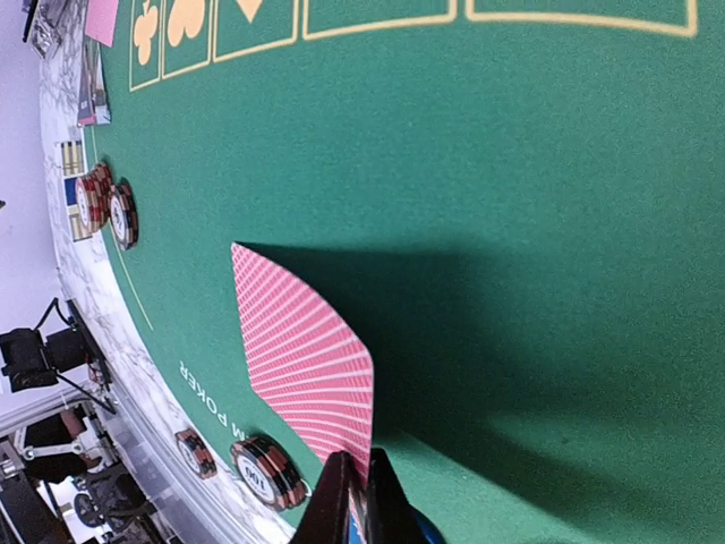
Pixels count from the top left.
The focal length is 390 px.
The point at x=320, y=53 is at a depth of 87 mm.
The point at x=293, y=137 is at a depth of 100 mm.
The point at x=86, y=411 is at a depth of 1167 mm.
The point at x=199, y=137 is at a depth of 131 mm.
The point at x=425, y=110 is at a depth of 74 mm.
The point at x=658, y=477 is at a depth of 57 mm.
